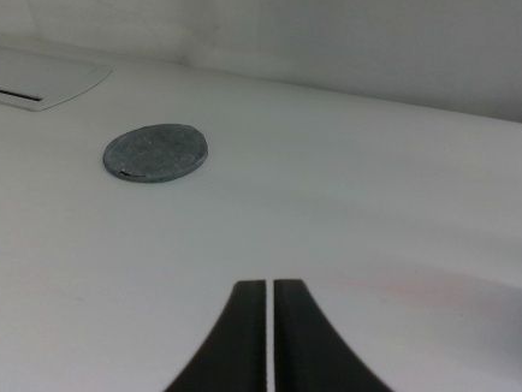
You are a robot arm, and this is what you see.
**Question:** What's the sideways correction so the jaws line up with the round grey grommet? Roughly is fine. Don't use digits.
**Answer:** left ninety millimetres

**Question:** how far do the fingers have to go forward to get to the round grey grommet
Roughly is fine. Don't use digits.
**Answer:** three hundred fifty-seven millimetres

